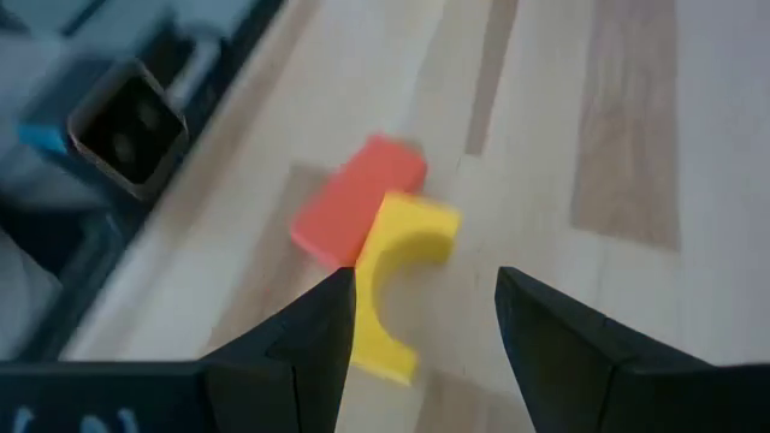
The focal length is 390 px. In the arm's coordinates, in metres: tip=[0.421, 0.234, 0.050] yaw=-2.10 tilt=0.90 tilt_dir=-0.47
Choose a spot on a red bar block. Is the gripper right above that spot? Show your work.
Red bar block: pixel (355, 199)
Where the gripper would land: (425, 331)
Gap right in the picture: about -0.027 m
Gap up in the picture: about 0.050 m
Picture right, in the arm's axes = (cos(yaw), sin(yaw)) = (cos(-2.10), sin(-2.10)) = (-0.505, -0.863)
Picture up, in the arm's axes = (-sin(yaw), cos(yaw)) = (0.863, -0.505)
Move = gap right * picture right + gap up * picture up = -0.027 * (-0.505, -0.863) + 0.050 * (0.863, -0.505) = (0.057, -0.002) m
Target = tip + move = (0.421, 0.234) + (0.057, -0.002) = (0.478, 0.232) m
Length of the move = sqrt(0.057^2 + (-0.002)^2) = 0.057 m
Lined up (within 0.02 m)? 0.057 >= 0.02, so no
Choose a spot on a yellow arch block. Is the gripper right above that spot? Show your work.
Yellow arch block: pixel (403, 257)
Where the gripper would land: (425, 331)
Gap right in the picture: about -0.008 m
Gap up in the picture: about 0.027 m
Picture right, in the arm's axes = (cos(yaw), sin(yaw)) = (cos(-2.10), sin(-2.10)) = (-0.505, -0.863)
Picture up, in the arm's axes = (-sin(yaw), cos(yaw)) = (0.863, -0.505)
Move = gap right * picture right + gap up * picture up = -0.008 * (-0.505, -0.863) + 0.027 * (0.863, -0.505) = (0.027, -0.007) m
Target = tip + move = (0.421, 0.234) + (0.027, -0.007) = (0.448, 0.227) m
Length of the move = sqrt(0.027^2 + (-0.007)^2) = 0.028 m
Lined up (within 0.02 m)? 0.028 >= 0.02, so no
